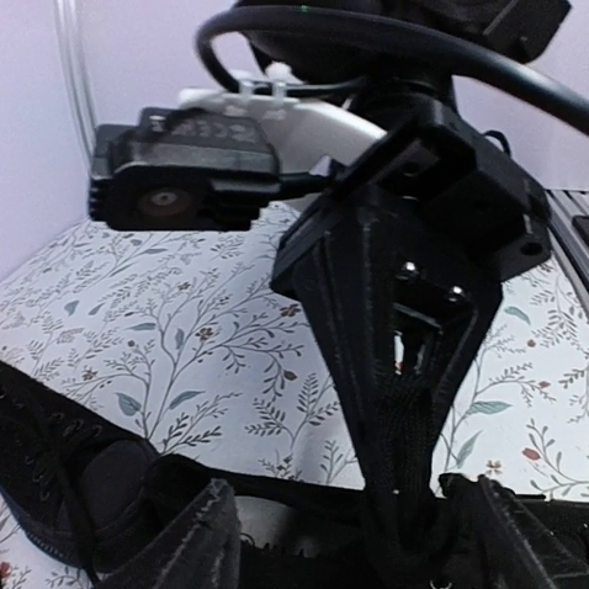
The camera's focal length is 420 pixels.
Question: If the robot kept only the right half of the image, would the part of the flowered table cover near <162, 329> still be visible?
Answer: No.

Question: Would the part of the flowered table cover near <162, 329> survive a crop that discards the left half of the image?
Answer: No.

